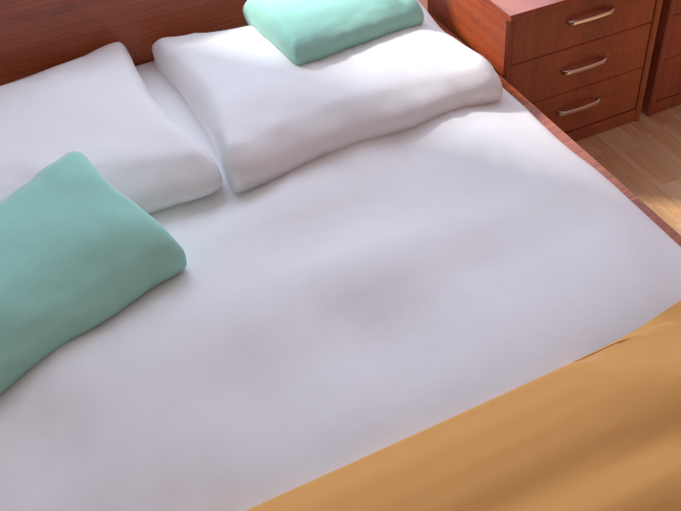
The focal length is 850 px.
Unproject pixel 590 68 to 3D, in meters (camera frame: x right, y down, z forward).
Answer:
(0.59, -0.44, 1.97)

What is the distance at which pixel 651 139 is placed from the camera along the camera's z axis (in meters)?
2.13

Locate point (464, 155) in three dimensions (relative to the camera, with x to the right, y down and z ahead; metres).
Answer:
(0.24, -0.19, 1.63)

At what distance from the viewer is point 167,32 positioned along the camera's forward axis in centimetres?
199

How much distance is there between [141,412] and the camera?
4.10 ft

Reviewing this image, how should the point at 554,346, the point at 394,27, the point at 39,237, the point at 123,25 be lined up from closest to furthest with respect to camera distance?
the point at 554,346 → the point at 39,237 → the point at 394,27 → the point at 123,25

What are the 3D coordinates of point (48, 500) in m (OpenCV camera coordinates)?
(-0.39, 0.33, 1.17)

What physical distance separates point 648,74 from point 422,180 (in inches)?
35.0

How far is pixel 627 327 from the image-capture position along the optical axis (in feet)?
4.28

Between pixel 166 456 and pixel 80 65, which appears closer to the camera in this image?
pixel 166 456

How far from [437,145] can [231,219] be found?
0.43 m

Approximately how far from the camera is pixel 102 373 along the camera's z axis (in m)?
1.30

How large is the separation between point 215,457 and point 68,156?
0.64 metres

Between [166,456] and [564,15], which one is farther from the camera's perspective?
[564,15]

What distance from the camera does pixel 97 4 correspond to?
1.88 metres

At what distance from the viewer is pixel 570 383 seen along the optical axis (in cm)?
119

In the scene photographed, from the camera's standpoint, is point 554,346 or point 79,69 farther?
point 79,69

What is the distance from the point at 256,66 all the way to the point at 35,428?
33.6 inches

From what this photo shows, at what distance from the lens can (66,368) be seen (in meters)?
1.30

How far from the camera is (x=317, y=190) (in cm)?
158

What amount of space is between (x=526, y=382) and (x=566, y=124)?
41.1 inches

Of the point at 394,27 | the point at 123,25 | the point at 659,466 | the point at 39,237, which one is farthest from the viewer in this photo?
the point at 123,25

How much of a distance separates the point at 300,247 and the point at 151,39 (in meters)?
0.79
